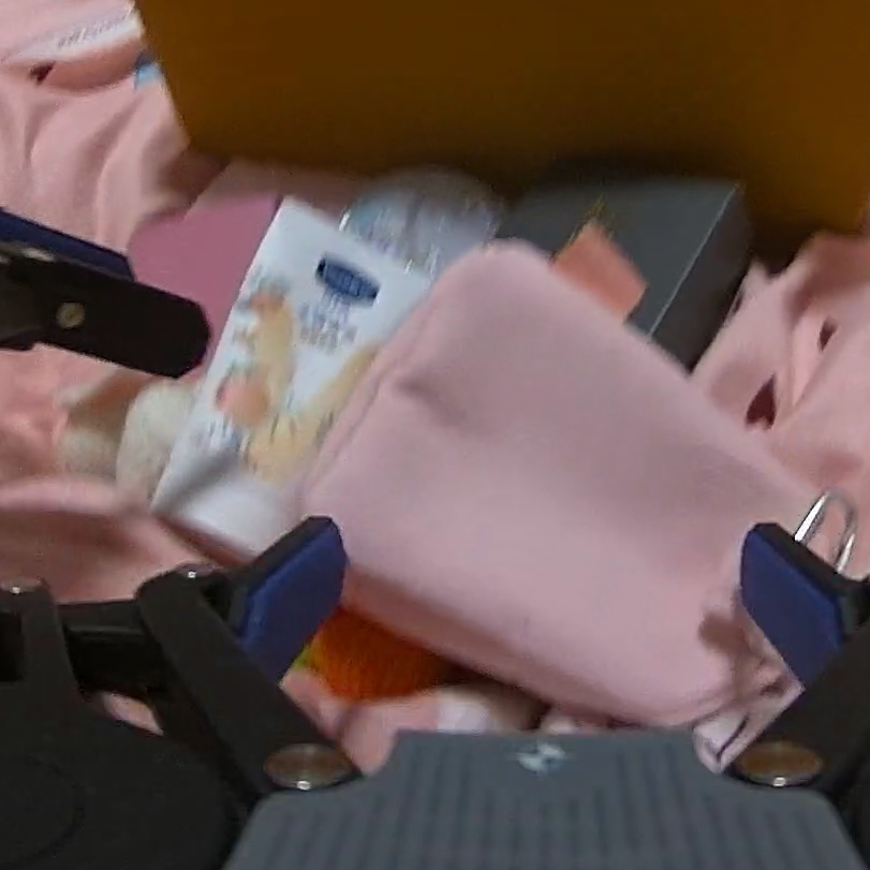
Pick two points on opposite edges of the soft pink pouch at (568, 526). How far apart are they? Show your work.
Physical span: about 7.4 cm
Edge pixels: (460, 662), (687, 377)
Span in the image = sqrt((687 - 460)^2 + (662 - 377)^2) = 364 px
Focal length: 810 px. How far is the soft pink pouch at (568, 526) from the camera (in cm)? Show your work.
Distance from the camera = focal length * physical span / span in the image = 810 * 7.4 / 364 = 16.5 cm
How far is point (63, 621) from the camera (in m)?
0.075
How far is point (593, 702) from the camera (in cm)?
14.8
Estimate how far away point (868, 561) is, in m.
0.183
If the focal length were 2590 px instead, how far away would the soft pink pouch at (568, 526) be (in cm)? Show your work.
Distance from the camera = focal length * physical span / span in the image = 2590 * 7.4 / 364 = 52.7 cm
